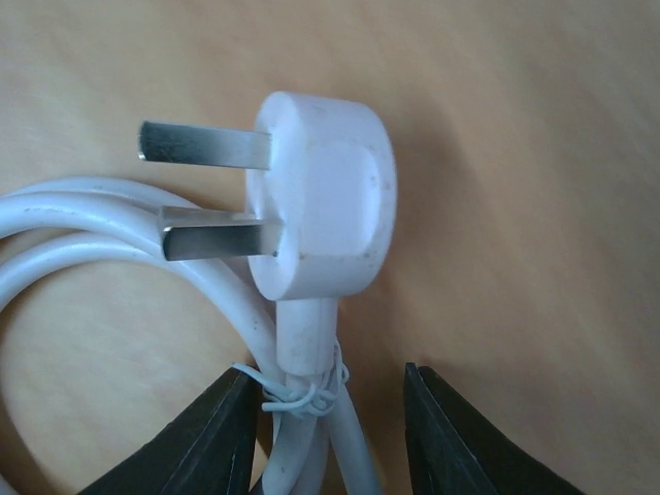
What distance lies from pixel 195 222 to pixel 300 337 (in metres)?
0.026

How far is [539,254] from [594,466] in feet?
0.178

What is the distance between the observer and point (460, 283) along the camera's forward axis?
9.6 centimetres

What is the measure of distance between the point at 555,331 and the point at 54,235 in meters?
0.123

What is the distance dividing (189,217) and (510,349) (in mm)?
79

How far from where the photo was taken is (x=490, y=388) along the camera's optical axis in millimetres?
97

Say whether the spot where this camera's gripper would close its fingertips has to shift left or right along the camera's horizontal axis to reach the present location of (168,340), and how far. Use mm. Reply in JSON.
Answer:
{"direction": "left", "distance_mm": 39}

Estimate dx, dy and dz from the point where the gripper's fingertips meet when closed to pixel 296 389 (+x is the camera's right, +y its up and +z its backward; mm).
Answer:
(-6, 7, 19)

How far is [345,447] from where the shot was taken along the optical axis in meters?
0.087

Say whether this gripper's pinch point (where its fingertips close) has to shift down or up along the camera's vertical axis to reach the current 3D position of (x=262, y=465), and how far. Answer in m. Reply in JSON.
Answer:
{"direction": "down", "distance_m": 0.020}

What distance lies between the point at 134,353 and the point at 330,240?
0.065m

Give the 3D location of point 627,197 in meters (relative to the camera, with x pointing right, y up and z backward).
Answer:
(0.070, 0.011, -0.093)

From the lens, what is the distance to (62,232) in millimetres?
97

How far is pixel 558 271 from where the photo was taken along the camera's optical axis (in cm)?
9.5

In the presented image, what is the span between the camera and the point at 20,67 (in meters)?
0.094

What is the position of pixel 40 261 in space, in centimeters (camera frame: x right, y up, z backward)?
(-6.8, -0.4, -9.6)

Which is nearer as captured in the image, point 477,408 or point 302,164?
point 302,164

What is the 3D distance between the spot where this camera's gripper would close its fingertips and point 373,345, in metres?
0.014

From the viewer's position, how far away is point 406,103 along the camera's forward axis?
0.093 meters

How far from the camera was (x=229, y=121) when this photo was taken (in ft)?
0.309

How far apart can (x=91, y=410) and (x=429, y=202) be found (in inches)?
3.83

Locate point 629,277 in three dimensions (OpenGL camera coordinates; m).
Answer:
(0.071, -0.008, -0.095)

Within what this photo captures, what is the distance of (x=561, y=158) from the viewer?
0.093 meters

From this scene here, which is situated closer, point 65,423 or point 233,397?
point 233,397
